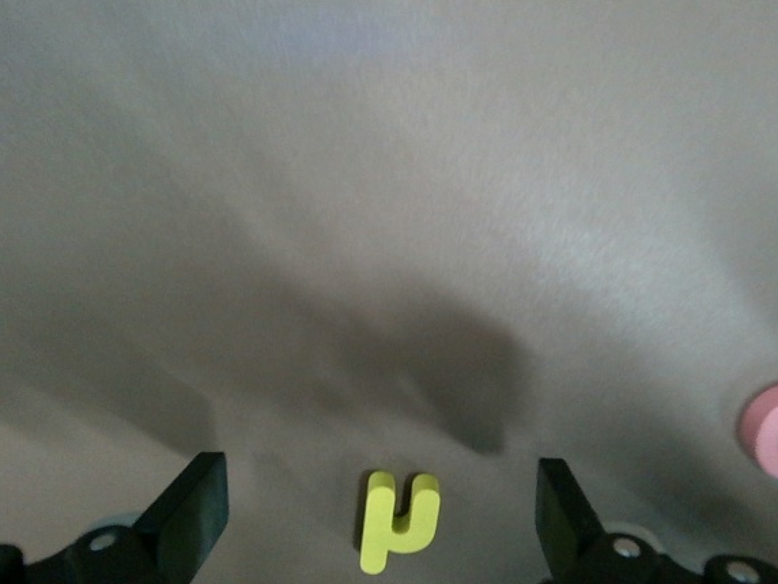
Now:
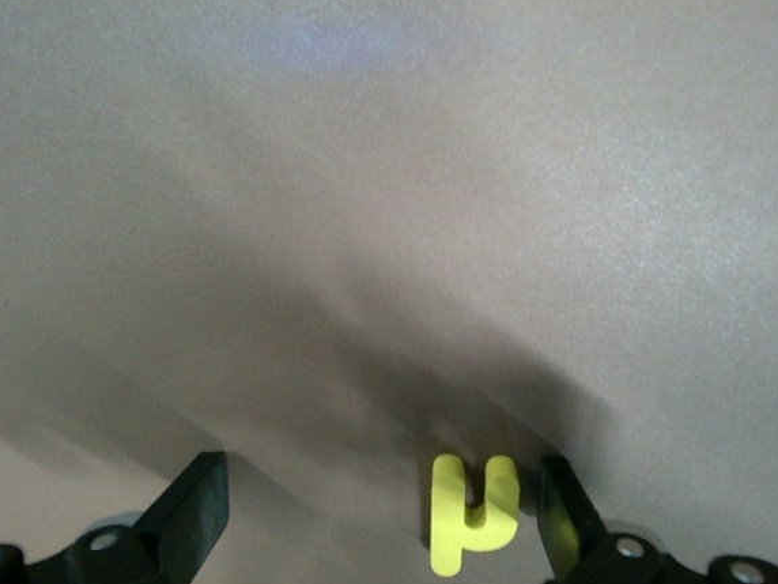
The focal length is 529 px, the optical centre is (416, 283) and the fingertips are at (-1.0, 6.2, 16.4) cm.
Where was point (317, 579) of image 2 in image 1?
[260, 571]
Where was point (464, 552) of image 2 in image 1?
[389, 553]
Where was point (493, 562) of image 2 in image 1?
[411, 563]
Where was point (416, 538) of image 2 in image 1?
[350, 539]
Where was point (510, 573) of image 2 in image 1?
[425, 573]
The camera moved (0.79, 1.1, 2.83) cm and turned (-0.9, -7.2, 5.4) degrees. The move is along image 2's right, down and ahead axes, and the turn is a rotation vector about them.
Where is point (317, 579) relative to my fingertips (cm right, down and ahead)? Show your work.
In image 1: (260, 571)
Lens distortion: small
With the camera's turn undone = (260, 571) rotated by (0.9, 7.2, -5.4) degrees = (357, 563)
Parallax in x = 357 − 317 = 40 px
Pixels from centre = 357 − 416 = -59 px
Depth = (focal length × move right − pixels from centre × move ahead) / parallax = (529 × 0.79 − (-59) × 2.83) / 40 = (417.91 − (-166.97)) / 40 = 584.88 / 40 = 14.6 cm
Right of the camera = (x − centre x) × depth / focal length = (317 − 416) × 14.6 / 529 = -2.7 cm
Down from the camera = (y − centre y) × depth / focal length = (579 − 283) × 14.6 / 529 = 8.2 cm
From the fingertips = (right, down, depth) − fingertips = (-2.7, 8.2, 14.6) − (-1.0, 6.2, 16.4) = (-1.7, 2.0, -1.8) cm
Between the fingers? no
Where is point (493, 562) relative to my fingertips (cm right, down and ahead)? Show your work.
In image 1: (411, 563)
Lens distortion: small
With the camera's turn undone = (411, 563) rotated by (0.9, 7.2, -5.4) degrees = (504, 551)
Parallax in x = 504 − 493 = 11 px
Pixels from centre = 504 − 416 = 88 px
Depth = (focal length × move right − pixels from centre × move ahead) / parallax = (529 × 0.79 − 88 × 2.83) / 11 = (417.91 − 249.04) / 11 = 168.87 / 11 = 15.4 cm
Right of the camera = (x − centre x) × depth / focal length = (493 − 416) × 15.4 / 529 = 2.2 cm
Down from the camera = (y − centre y) × depth / focal length = (562 − 283) × 15.4 / 529 = 8.1 cm
From the fingertips = (right, down, depth) − fingertips = (2.2, 8.1, 15.4) − (-1.0, 6.2, 16.4) = (3.2, 1.9, -1.0) cm
Between the fingers? no
